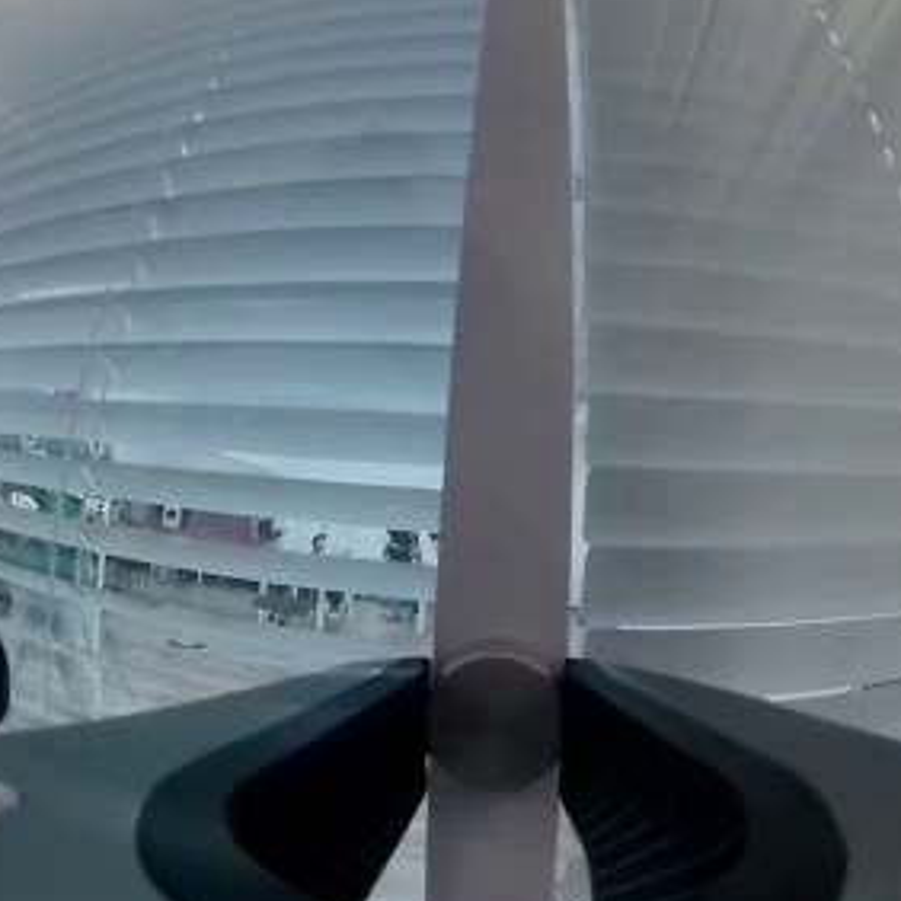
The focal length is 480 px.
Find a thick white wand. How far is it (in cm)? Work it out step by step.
Position in the image: (512, 385)
Edge pixels: (442, 527), (569, 532)
Apparent span = sqrt((569 - 442)^2 + (532 - 527)^2) = 127 px
True span: about 2.8 cm
Distance = focal length * true span / apparent span = 480 * 2.8 / 127 = 10.6 cm
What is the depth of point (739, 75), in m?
0.19
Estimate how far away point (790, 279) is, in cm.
15.8
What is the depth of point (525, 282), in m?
0.12
